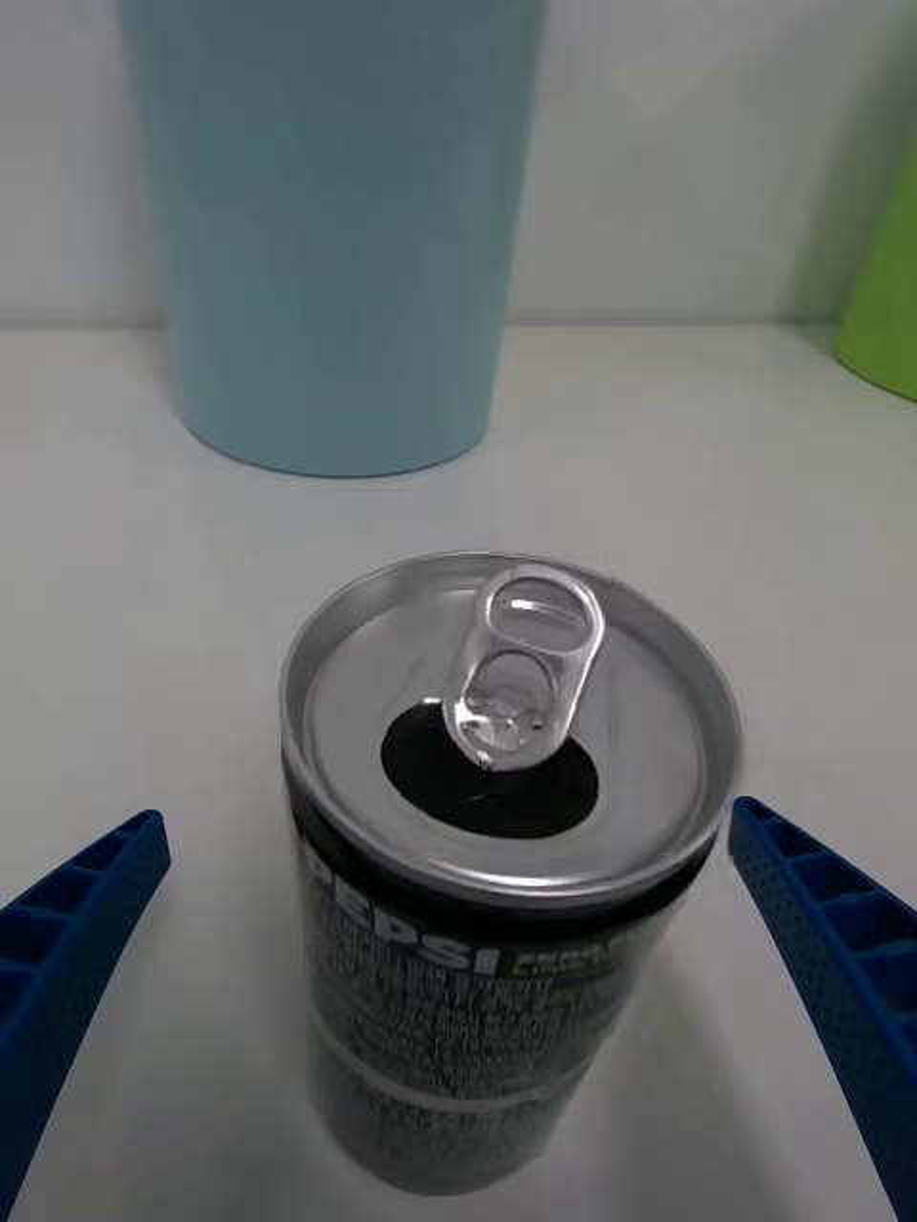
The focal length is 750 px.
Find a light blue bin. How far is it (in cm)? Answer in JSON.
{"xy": [323, 210], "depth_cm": 24.8}
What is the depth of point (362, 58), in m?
0.22
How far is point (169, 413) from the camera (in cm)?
35.2
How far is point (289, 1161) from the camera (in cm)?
12.2
